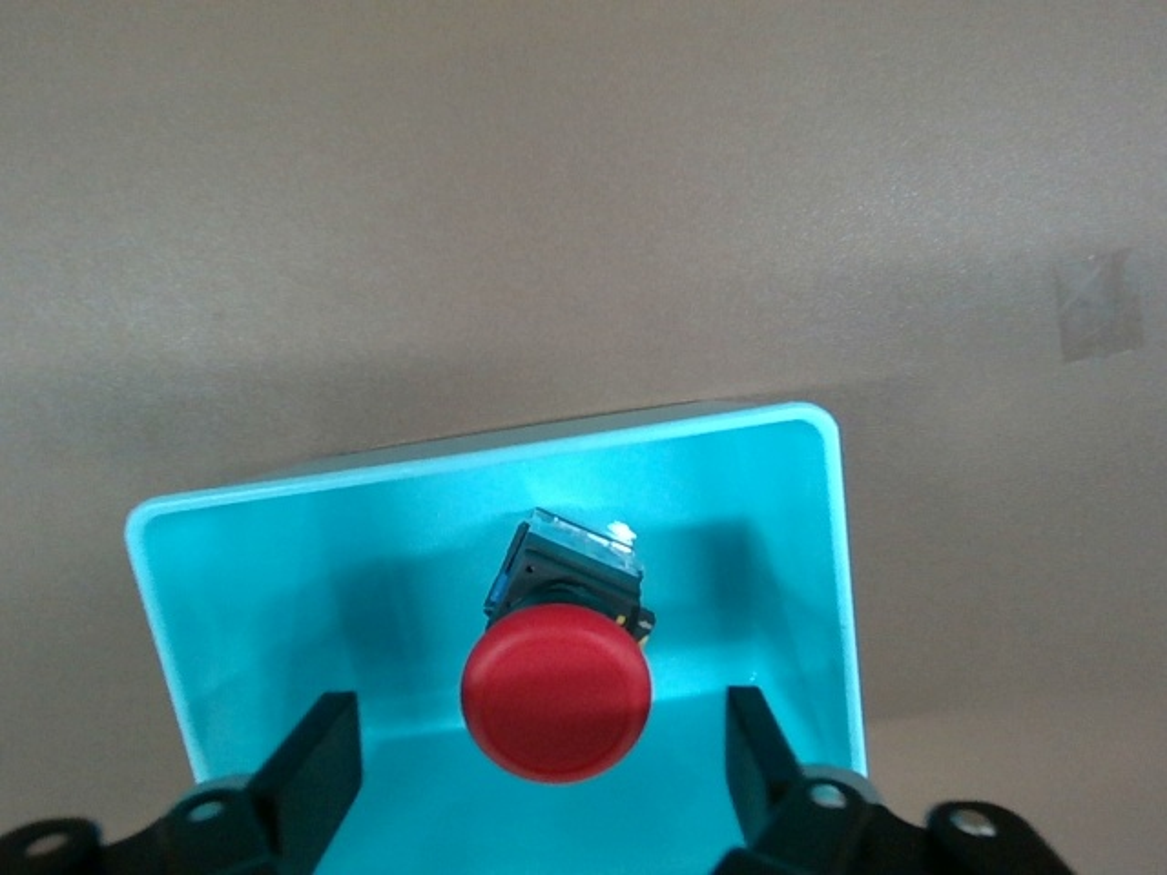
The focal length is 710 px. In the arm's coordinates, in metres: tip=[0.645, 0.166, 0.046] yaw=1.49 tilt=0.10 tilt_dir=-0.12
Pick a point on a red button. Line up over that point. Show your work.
Red button: pixel (555, 691)
Going straight down, the gripper lands at: (544, 712)
Error right in the picture ≈ 0.003 m
Error up in the picture ≈ 0.012 m
Picture right, in the arm's axes = (cos(yaw), sin(yaw)) = (cos(1.49), sin(1.49)) = (0.081, 0.997)
Picture up, in the arm's axes = (-sin(yaw), cos(yaw)) = (-0.997, 0.081)
Move = error right * picture right + error up * picture up = 0.003 * (0.081, 0.997) + 0.012 * (-0.997, 0.081) = (-0.012, 0.004) m
New position = tip + move = (0.645, 0.166) + (-0.012, 0.004) = (0.633, 0.170) m
Distance to move = sqrt((-0.012)^2 + 0.004^2) = 0.013 m
Lined up before the move (within 0.02 m)? 0.013 < 0.02, so yes
